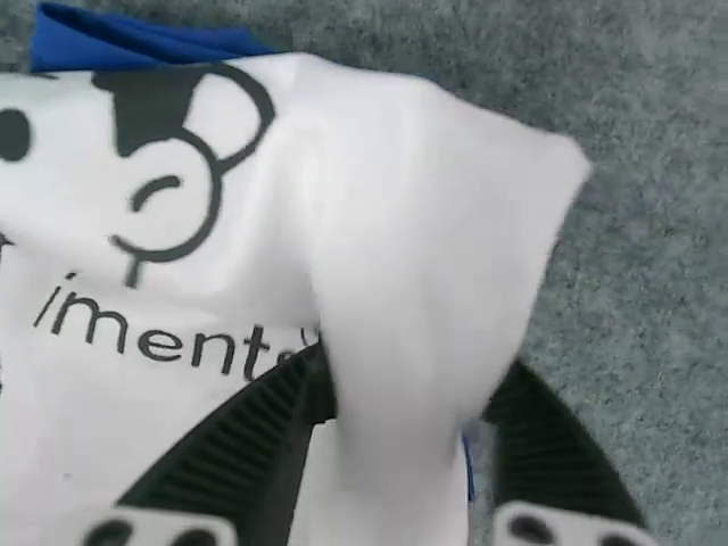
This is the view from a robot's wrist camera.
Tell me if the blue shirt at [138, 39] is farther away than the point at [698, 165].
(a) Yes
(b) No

(b) No

